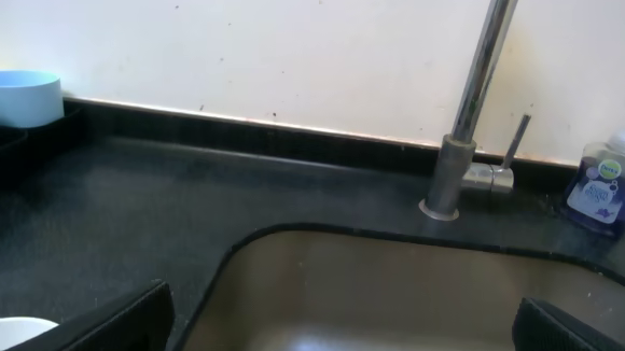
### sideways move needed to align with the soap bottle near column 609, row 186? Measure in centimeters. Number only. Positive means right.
26.2

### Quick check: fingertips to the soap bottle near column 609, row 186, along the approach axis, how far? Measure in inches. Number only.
10.0

